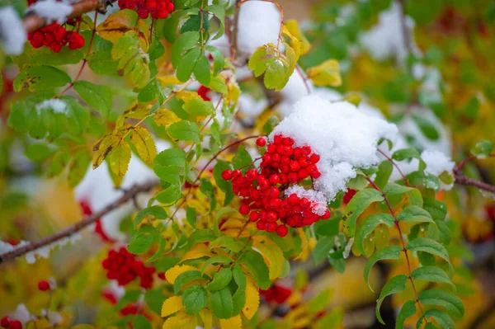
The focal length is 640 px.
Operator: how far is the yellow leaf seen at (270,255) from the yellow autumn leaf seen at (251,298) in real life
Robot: 3.6 centimeters
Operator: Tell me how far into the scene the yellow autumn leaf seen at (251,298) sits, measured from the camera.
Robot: 49.4 centimeters
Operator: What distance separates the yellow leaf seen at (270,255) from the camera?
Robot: 49.7 centimeters
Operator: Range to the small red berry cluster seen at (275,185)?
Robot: 49.9 centimeters
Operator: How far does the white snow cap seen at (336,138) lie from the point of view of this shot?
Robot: 52.0 centimeters
